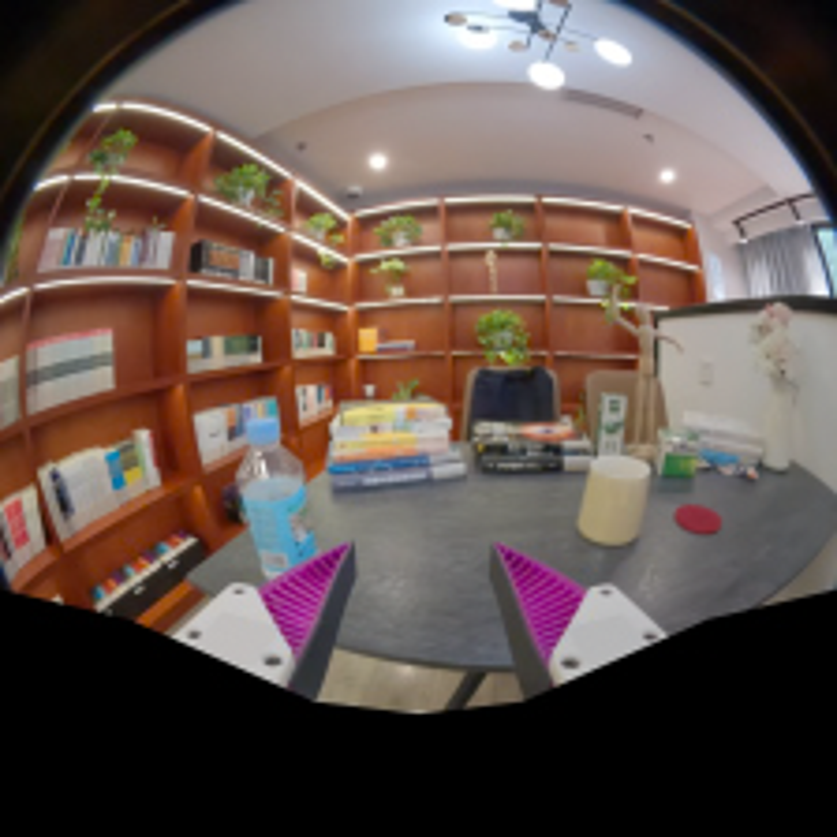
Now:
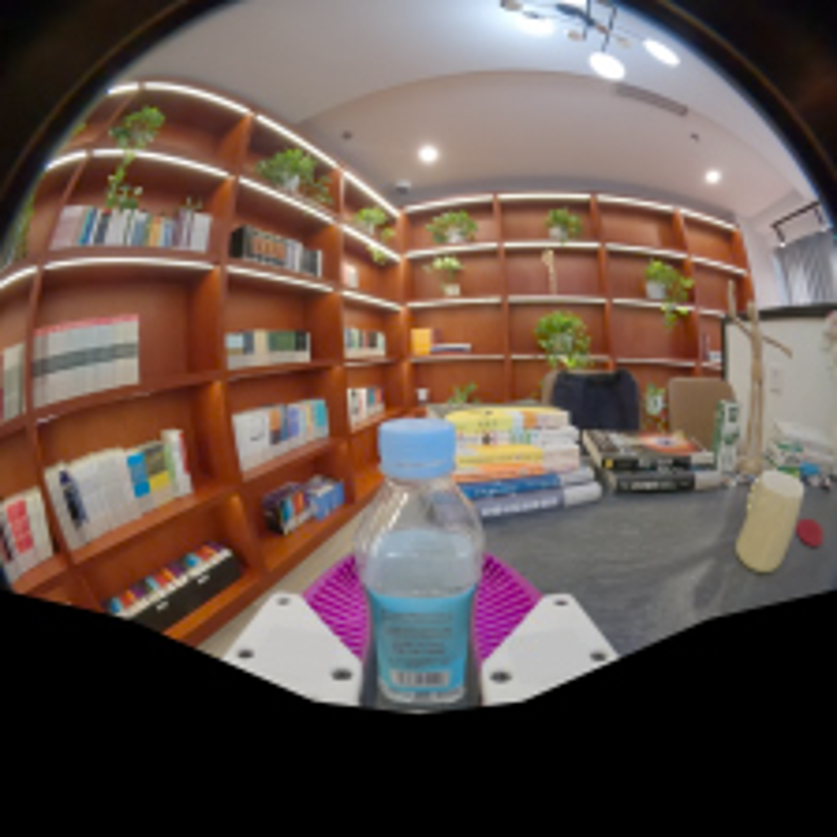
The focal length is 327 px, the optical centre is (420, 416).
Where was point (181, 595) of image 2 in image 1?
[154, 580]
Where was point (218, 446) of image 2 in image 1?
[182, 443]
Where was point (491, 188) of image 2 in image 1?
[439, 192]
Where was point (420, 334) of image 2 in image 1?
[366, 333]
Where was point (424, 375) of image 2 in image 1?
[370, 372]
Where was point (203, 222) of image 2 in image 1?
[167, 239]
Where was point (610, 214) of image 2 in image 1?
[556, 215]
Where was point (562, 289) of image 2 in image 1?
[503, 288]
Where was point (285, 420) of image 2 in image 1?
[240, 417]
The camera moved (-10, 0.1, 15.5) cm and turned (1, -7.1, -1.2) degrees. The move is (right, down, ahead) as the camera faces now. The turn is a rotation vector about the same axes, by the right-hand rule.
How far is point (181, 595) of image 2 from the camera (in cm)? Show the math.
Same point in image 1: (154, 580)
Lens distortion: too large to triangulate
Depth ~ 79.7 cm
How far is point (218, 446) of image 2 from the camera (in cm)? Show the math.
Same point in image 1: (182, 443)
Lens distortion: too large to triangulate
Depth ~ 112.8 cm
